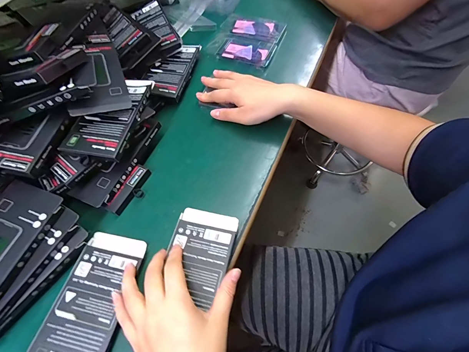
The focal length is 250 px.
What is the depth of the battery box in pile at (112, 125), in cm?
34.9
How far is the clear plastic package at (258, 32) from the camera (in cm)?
52.4
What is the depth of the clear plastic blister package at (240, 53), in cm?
49.9
